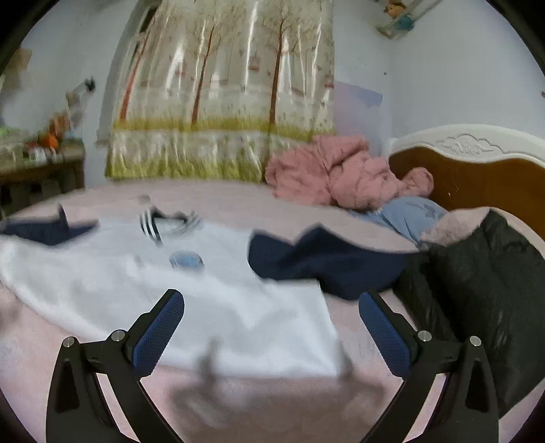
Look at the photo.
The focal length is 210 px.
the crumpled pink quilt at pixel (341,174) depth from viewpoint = 892 millimeters.
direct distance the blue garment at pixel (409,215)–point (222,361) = 726 millimeters.
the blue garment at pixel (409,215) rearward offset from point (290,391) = 483 millimeters.
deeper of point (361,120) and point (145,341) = Point (361,120).
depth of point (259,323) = 210 millimeters.
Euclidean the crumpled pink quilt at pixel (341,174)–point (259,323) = 833 millimeters.
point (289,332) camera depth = 200 millimeters.
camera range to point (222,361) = 162 millimeters.
